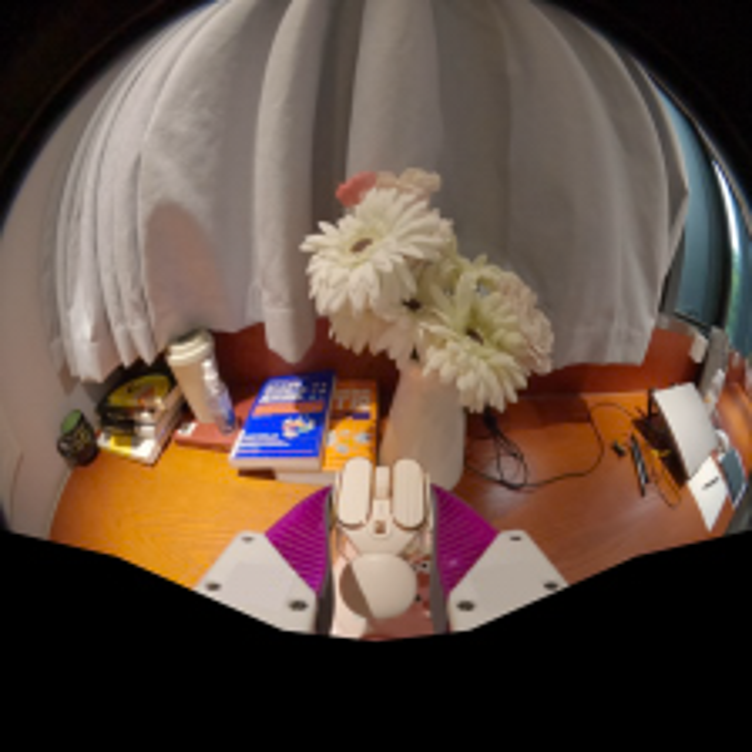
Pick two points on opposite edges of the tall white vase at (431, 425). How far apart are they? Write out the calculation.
Real span: about 9.3 cm
Edge pixels: (392, 414), (463, 435)
Apparent span = sqrt((463 - 392)^2 + (435 - 414)^2) = 74 px
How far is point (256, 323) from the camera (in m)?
0.50
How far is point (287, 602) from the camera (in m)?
0.06
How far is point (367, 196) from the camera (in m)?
0.21
